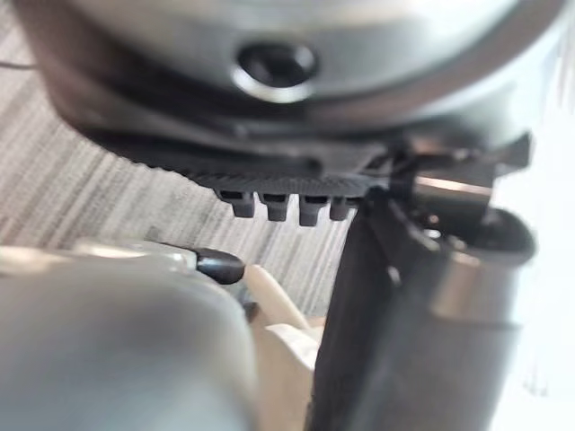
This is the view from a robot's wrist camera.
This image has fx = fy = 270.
For this image, determine the depth of the spot at pixel 44,145. In cm, please. Tell me briefly. I'd say 45.5 cm.
For this image, determine the depth of the spot at pixel 455,106. In cm, please. Tell me briefly. I'd say 4.3 cm.
For this image, determine the depth of the spot at pixel 371,273. In cm, please. Tell me briefly. I'd say 4.9 cm.
For this image, determine the depth of the spot at pixel 33,186. In cm, please. Tell me briefly. I'd say 45.1 cm.
For this image, determine the depth of the spot at pixel 454,280. In cm, please. Tell me briefly. I'd say 3.9 cm.
For this image, determine the depth of the spot at pixel 369,40. In cm, please. Tell me briefly. I'd say 4.0 cm.
